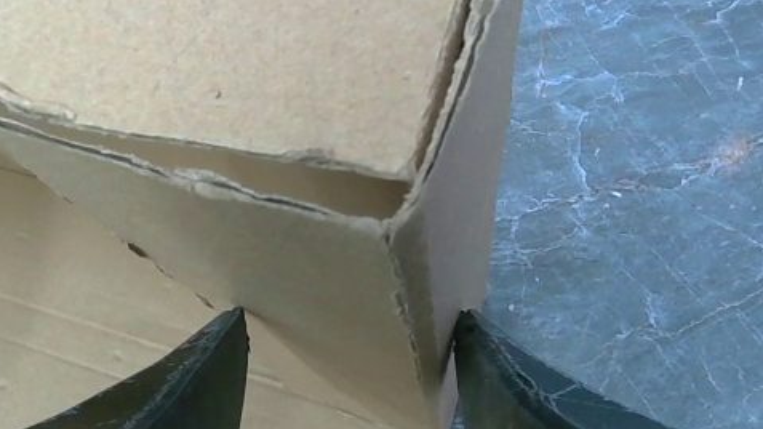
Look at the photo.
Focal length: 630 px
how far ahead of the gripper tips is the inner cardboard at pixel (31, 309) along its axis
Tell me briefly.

It's 2.9 in.

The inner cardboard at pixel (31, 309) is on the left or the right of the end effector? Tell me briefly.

For the inner cardboard at pixel (31, 309), it's left.

